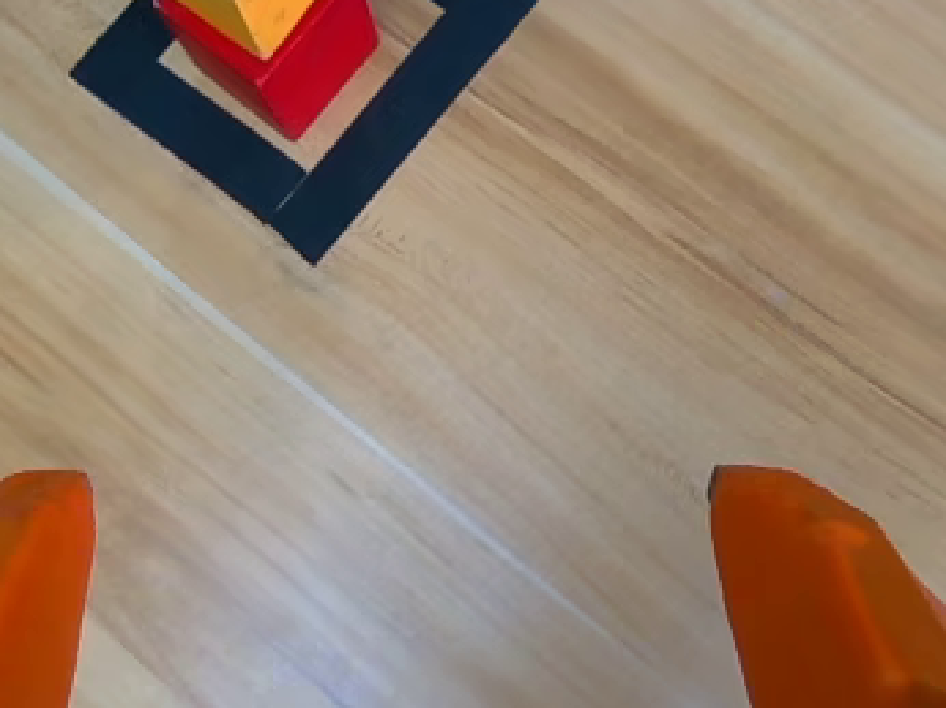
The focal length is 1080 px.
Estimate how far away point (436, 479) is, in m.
0.30
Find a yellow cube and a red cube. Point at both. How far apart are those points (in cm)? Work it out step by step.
Yellow cube: pixel (261, 12), depth: about 25.8 cm
Red cube: pixel (285, 88), depth: about 29.1 cm
Gap across the image: about 0.8 cm
Depth gap = 29.1 - 25.8 = 3.3 cm
Total distance = sqrt(gap across the image^2 + depth gap^2) = sqrt(0.8^2 + 3.3^2) = 3.4 cm
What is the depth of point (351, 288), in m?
0.31
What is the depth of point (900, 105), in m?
0.29
